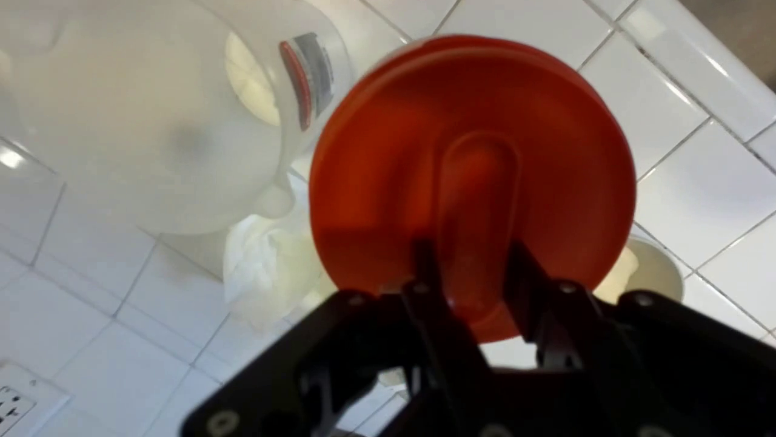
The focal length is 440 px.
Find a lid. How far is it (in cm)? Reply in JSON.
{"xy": [473, 156], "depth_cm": 14.0}
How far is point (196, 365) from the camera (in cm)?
57.0
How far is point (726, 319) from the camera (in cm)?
44.4
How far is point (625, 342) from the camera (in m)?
0.096
